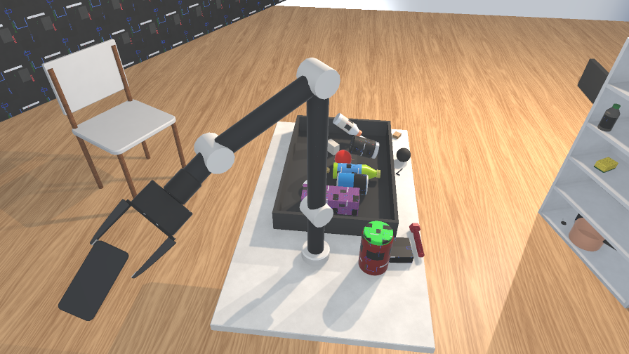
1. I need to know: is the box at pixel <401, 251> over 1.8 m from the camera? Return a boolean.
false
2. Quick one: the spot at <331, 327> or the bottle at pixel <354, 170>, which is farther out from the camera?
the bottle at pixel <354, 170>
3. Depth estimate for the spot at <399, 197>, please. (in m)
about 1.46 m
